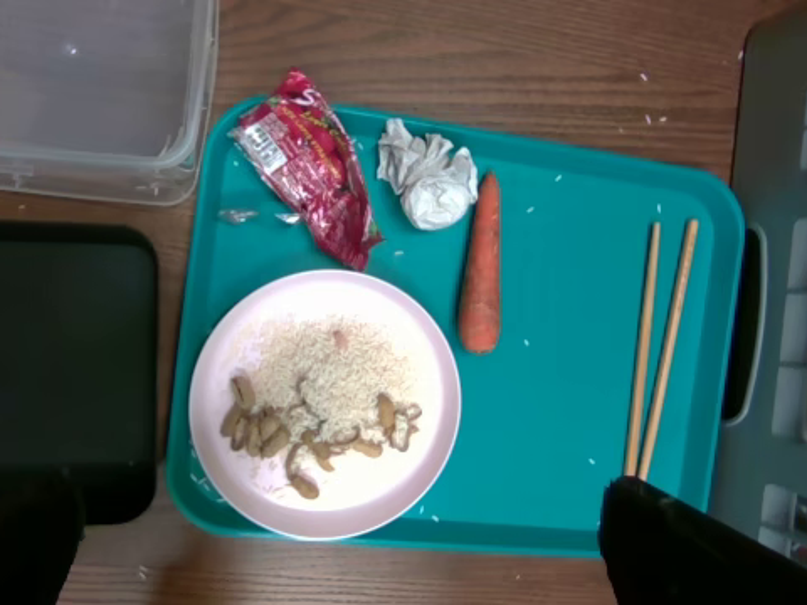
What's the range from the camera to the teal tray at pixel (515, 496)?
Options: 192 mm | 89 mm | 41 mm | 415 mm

415 mm

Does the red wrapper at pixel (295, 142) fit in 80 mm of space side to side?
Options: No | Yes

Yes

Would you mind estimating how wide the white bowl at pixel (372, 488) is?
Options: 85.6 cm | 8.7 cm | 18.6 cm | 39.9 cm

18.6 cm

